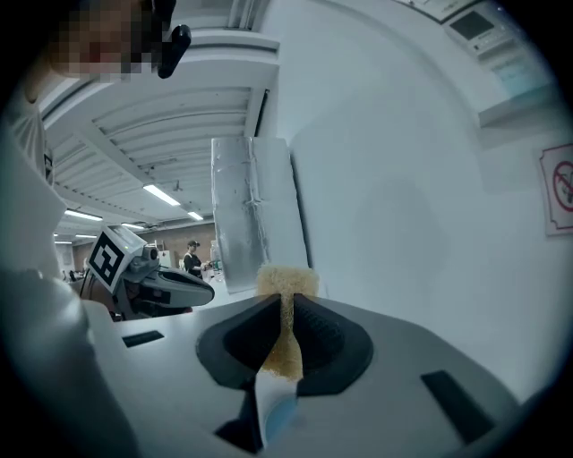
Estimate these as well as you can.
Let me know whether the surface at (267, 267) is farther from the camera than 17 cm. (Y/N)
N

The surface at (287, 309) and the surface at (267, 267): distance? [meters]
0.043 m or so.

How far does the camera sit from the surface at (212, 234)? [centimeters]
Looks like 545.2 cm.

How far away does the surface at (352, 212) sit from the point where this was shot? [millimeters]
I'd estimate 362 mm.

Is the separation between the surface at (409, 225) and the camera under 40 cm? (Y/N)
Y

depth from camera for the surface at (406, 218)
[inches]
It's roughly 8.8 in from the lens.

